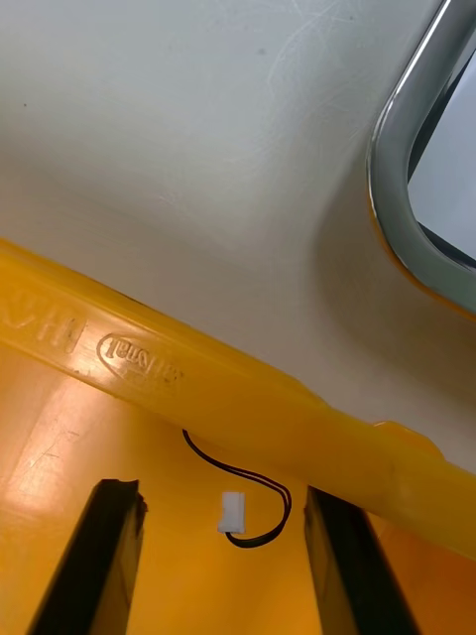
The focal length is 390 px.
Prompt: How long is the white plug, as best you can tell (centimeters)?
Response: 1.7 cm

